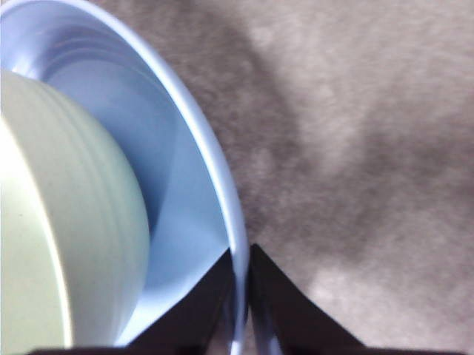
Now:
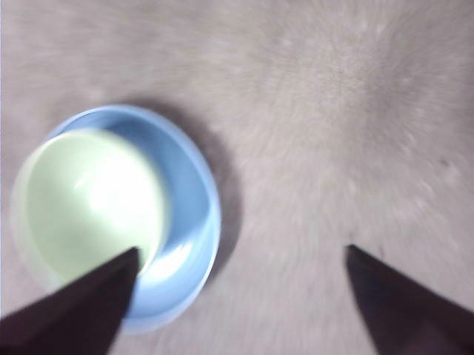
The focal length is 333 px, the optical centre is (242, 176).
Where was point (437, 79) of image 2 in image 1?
out of view
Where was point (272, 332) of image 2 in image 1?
out of view
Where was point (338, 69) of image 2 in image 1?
out of view
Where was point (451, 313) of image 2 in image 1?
on the gripper
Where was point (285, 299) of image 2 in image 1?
out of view
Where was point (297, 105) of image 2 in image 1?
out of view
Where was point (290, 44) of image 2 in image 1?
out of view
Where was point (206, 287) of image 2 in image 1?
out of view
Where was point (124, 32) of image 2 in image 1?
out of view
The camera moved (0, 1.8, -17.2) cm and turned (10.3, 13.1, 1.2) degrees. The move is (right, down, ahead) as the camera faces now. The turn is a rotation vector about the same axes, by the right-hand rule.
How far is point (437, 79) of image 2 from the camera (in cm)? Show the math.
Match in image 1: out of view, so can't triangulate
Depth: about 23.6 cm
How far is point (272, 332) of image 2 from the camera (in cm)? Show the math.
Match in image 1: out of view, so can't triangulate
Depth: about 28.3 cm
